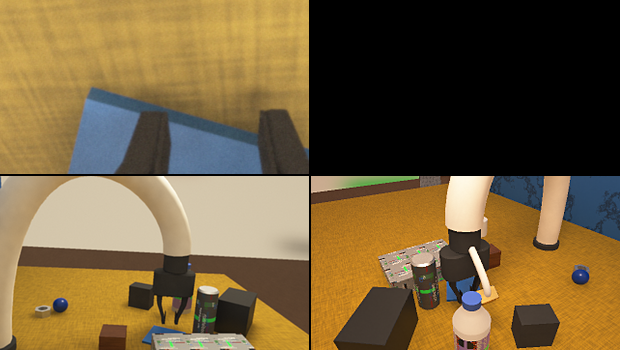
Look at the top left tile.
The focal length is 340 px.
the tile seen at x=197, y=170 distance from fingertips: 3.6 cm
